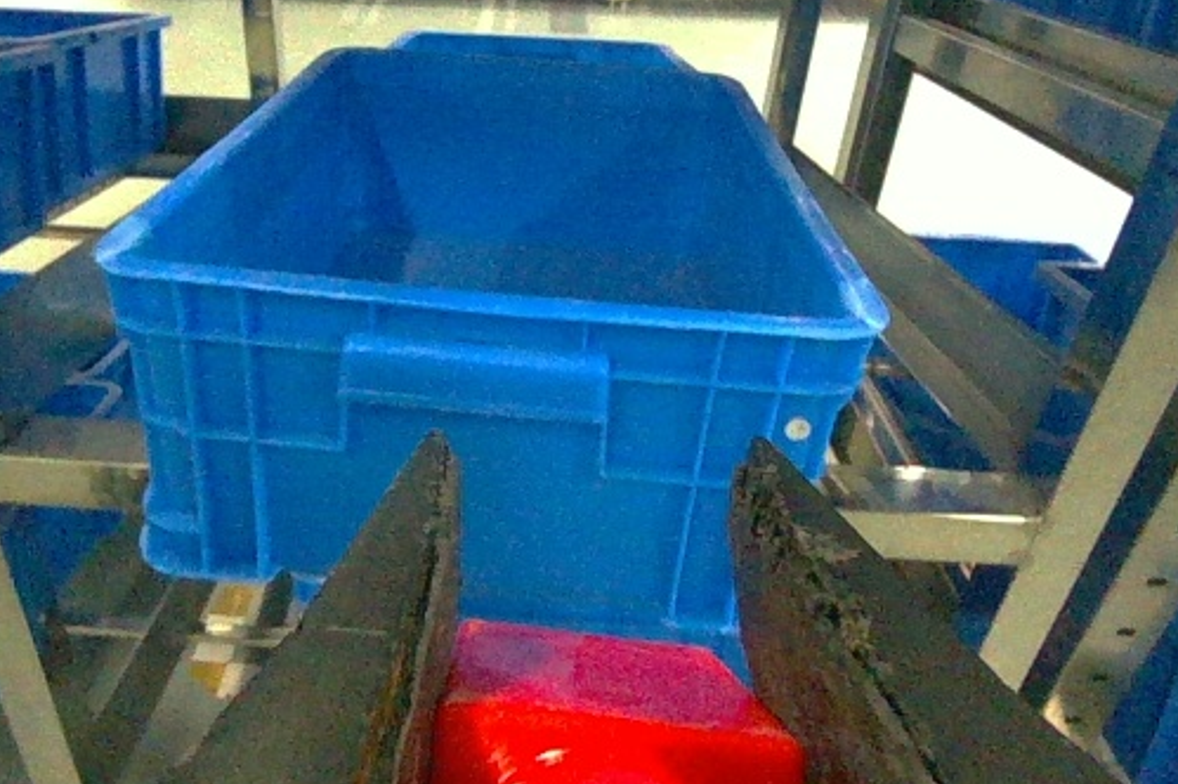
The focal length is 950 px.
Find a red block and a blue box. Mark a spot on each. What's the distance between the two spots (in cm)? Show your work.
Red block: at (553, 716), depth ≈ 7.6 cm
Blue box: at (570, 268), depth ≈ 77.9 cm
Difference in the image plane ≈ 5.9 cm
Depth difference = 77.9 - 7.6 = 70.3 cm
Distance = sqrt(difference in the image plane^2 + depth difference^2) = sqrt(5.9^2 + 70.3^2) = 70.5 cm
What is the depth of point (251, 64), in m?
1.212
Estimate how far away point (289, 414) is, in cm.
40.1
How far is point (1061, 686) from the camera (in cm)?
65.1
